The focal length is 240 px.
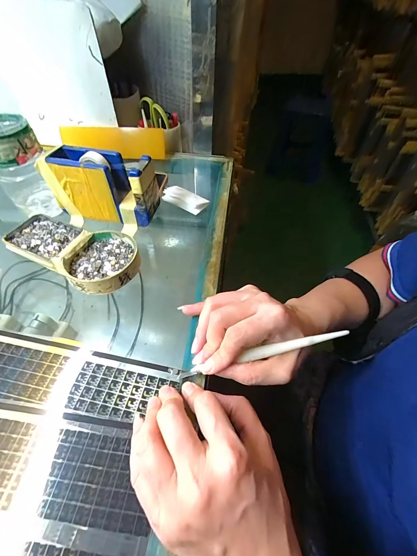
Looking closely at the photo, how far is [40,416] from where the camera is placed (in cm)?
19.3

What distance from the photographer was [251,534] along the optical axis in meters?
0.14

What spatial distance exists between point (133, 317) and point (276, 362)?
1.051ft

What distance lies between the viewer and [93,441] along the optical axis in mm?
185

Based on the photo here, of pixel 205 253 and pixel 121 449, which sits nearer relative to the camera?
pixel 121 449

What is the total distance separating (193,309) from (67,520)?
172 millimetres

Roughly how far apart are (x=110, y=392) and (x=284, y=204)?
160.9 cm

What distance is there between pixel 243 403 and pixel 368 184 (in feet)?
5.22

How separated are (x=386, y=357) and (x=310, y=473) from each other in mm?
194

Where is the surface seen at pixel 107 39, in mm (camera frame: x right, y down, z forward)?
(-170, -400, 410)

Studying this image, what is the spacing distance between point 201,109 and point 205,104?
0.01 metres

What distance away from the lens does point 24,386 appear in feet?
0.68

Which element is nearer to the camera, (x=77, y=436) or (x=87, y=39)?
(x=77, y=436)

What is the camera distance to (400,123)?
3.613ft

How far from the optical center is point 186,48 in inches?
16.55

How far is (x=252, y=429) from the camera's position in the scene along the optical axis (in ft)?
0.62

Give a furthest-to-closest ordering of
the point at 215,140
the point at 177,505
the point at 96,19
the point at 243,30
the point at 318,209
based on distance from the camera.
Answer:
the point at 318,209 → the point at 215,140 → the point at 243,30 → the point at 96,19 → the point at 177,505

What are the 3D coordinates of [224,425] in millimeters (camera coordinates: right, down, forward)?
(10, 95, 157)

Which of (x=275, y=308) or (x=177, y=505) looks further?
(x=275, y=308)

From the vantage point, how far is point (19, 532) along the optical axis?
15.4cm

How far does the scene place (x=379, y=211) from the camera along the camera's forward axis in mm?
1353

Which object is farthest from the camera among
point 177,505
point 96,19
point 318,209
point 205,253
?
point 318,209

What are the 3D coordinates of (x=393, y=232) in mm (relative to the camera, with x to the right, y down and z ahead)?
(696, -170, 919)
